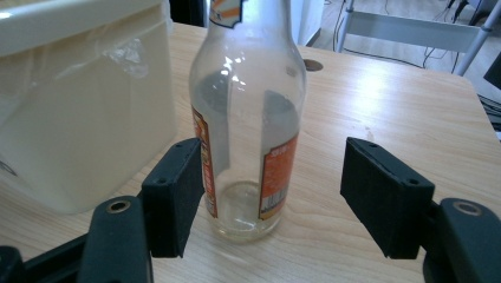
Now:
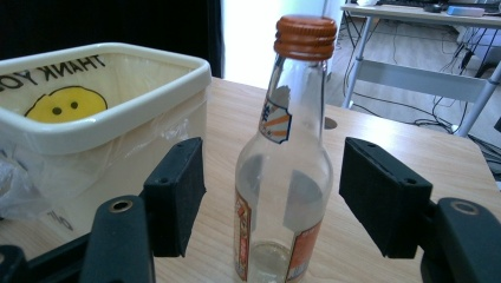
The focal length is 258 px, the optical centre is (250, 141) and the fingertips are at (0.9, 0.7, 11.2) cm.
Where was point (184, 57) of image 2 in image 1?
out of view
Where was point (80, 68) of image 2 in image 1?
out of view
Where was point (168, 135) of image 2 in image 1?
[113, 54]
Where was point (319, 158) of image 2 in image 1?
[285, 53]
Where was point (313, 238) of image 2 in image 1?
[288, 161]
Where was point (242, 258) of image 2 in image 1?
[209, 191]
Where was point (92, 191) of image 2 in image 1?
[20, 120]
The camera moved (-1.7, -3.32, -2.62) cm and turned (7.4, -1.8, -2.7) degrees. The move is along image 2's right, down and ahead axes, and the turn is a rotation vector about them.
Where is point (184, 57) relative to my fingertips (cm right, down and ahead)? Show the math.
Same point in image 1: out of view, so can't triangulate
Estimated depth ~ 25.8 cm
Right of the camera = (x - centre x) * depth / focal length = (184 - 250) * 25.8 / 258 = -6.6 cm
Down from the camera = (y - centre y) * depth / focal length = (57 - 141) * 25.8 / 258 = -8.4 cm
Offset = (right, down, depth) - fingertips = (-6.6, -8.4, 25.8) - (0.9, 0.7, 11.2) = (-7.5, -9.1, 14.6) cm
Would the fingertips close on that exact spot? no
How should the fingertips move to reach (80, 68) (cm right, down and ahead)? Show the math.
Same point in image 1: out of view, so can't triangulate
Estimated depth ~ 27.8 cm
Right of the camera = (x - centre x) * depth / focal length = (80 - 250) * 27.8 / 258 = -18.3 cm
Down from the camera = (y - centre y) * depth / focal length = (68 - 141) * 27.8 / 258 = -7.9 cm
Offset = (right, down, depth) - fingertips = (-18.3, -7.9, 27.8) - (0.9, 0.7, 11.2) = (-19.2, -8.6, 16.6) cm
Would the fingertips close on that exact spot? no
